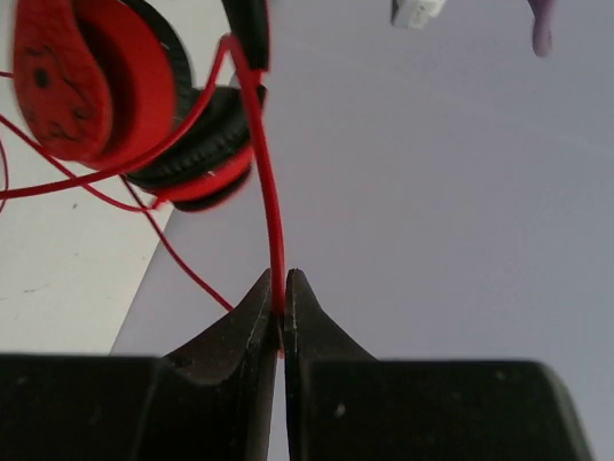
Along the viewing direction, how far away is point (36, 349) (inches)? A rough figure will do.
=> It's 22 inches away.
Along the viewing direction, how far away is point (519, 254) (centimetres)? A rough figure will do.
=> 64 centimetres.
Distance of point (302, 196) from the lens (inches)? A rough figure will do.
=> Depth: 28 inches.
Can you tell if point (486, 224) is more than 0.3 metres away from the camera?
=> Yep
